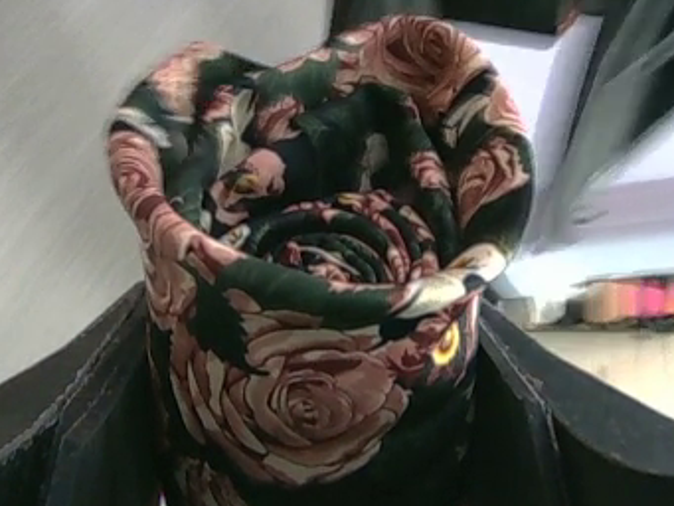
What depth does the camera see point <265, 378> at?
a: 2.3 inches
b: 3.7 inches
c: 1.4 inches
b: 3.7 inches
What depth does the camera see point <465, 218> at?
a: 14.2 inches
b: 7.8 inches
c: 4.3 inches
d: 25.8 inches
c: 4.3 inches
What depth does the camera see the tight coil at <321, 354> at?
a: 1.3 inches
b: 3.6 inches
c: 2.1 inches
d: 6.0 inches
b: 3.6 inches
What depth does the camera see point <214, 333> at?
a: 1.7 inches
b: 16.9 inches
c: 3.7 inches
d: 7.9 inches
c: 3.7 inches
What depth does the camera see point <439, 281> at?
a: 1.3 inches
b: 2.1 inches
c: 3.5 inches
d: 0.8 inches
c: 3.5 inches
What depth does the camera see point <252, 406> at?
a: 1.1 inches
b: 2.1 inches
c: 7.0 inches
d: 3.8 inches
d: 3.8 inches
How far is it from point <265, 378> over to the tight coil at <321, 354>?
0.3 inches.
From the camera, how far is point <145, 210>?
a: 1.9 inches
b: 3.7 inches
b: 3.7 inches
